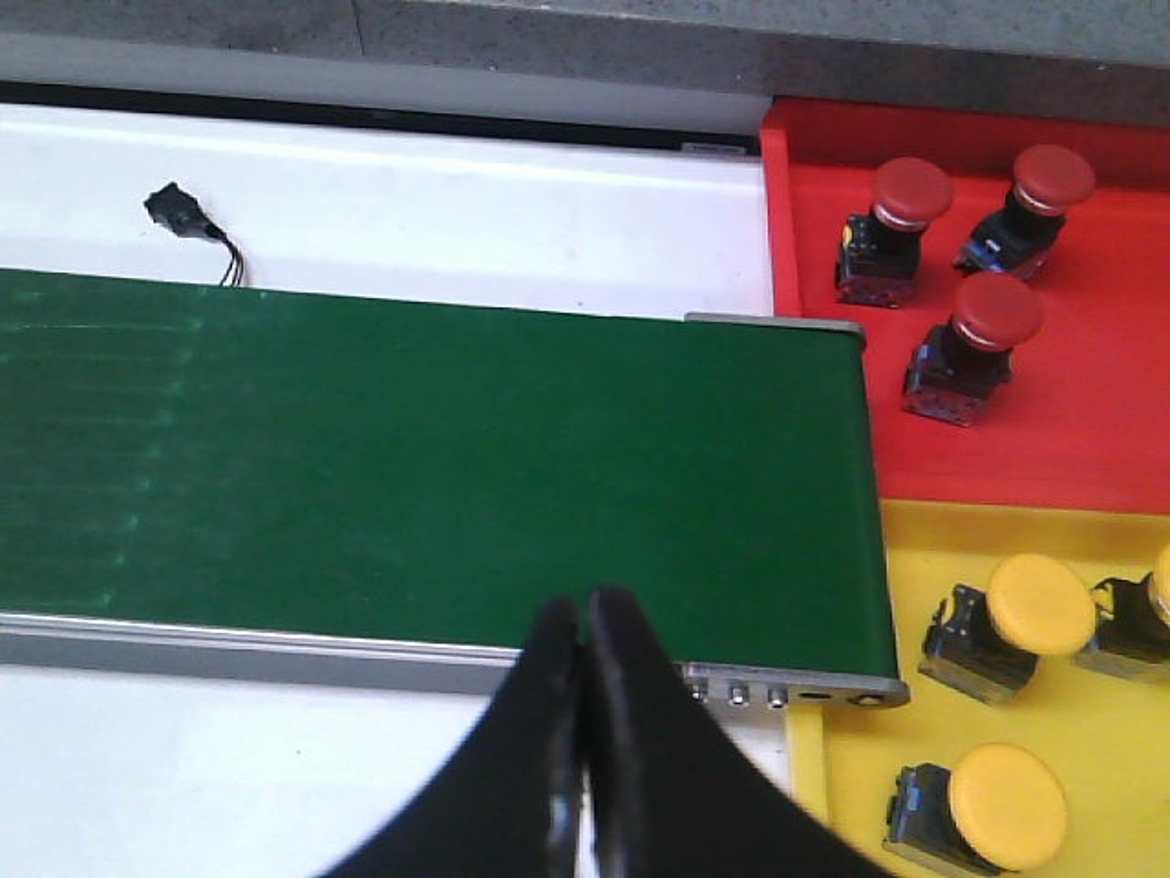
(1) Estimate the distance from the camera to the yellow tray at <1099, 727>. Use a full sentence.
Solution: The distance from the camera to the yellow tray at <1099, 727> is 370 millimetres.
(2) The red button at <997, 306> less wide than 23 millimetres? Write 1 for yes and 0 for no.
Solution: 0
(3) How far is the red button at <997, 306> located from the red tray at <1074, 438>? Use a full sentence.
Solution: Between the red button at <997, 306> and the red tray at <1074, 438>, the distance is 101 millimetres.
